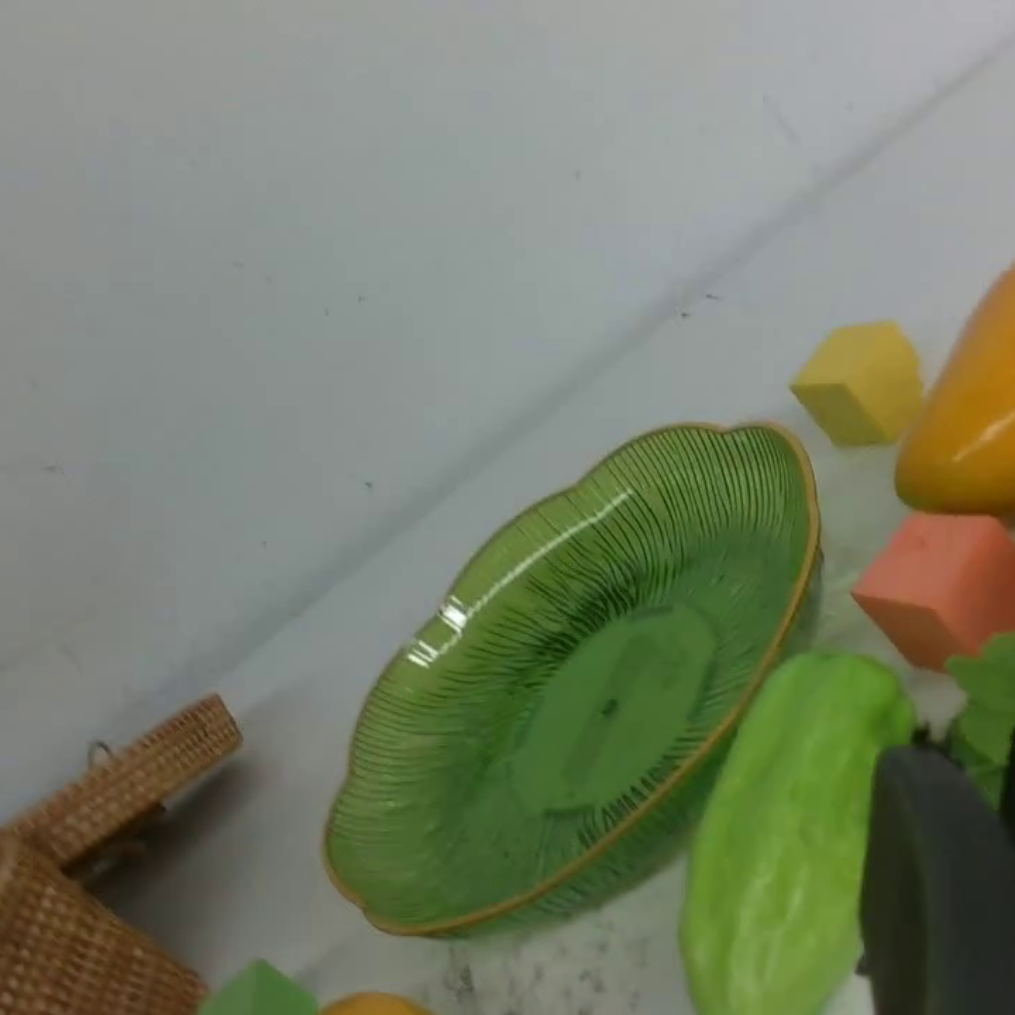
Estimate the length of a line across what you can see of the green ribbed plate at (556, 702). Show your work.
True span ≈ 23.8 cm
Edge pixels: (394, 933), (787, 431)
Span in the image = √((787 − 394)² + (933 − 431)²) = 638 px
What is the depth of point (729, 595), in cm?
51.5
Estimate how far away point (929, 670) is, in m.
0.407
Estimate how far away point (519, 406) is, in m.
0.833
